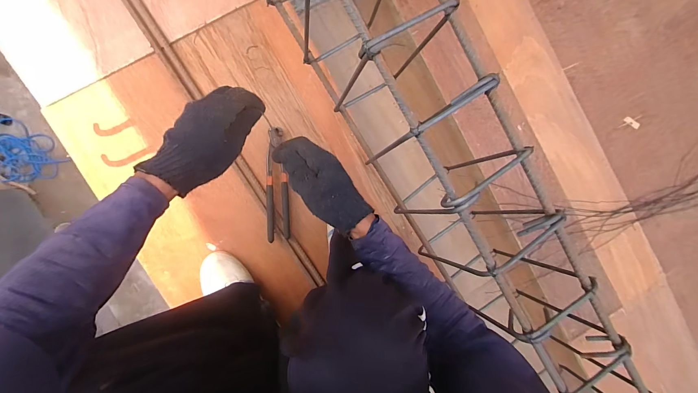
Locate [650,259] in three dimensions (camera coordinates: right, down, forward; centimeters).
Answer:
(78.0, 16.4, 79.8)

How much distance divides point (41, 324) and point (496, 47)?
87.1 cm

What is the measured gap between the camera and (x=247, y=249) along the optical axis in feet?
2.111

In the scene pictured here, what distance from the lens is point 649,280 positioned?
815mm

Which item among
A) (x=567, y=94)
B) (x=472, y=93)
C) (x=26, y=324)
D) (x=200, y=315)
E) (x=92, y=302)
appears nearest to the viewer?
(x=26, y=324)

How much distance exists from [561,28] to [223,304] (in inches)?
36.86

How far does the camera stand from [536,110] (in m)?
0.728

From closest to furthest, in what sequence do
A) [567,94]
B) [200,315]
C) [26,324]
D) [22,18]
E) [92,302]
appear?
[26,324] < [92,302] < [200,315] < [22,18] < [567,94]

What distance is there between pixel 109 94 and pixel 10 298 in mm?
493

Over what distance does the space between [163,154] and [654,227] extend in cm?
112.4

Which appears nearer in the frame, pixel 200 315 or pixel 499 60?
pixel 200 315

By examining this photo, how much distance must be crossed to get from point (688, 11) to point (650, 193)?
0.497m

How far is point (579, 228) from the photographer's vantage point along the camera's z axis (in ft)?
2.474

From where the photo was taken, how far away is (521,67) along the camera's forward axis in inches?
28.02

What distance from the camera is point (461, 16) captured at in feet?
2.327

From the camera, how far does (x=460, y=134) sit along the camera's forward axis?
72.7cm

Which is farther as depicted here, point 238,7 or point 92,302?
point 238,7

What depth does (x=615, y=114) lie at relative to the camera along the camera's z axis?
0.772 m

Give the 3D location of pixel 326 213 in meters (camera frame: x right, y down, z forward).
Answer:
(-0.028, 0.021, 0.383)

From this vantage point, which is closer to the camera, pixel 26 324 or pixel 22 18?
pixel 26 324

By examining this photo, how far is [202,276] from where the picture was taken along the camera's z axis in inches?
23.86

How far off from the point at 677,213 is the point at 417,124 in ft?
3.020

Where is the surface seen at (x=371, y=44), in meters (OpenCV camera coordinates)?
(0.025, -0.163, 0.329)
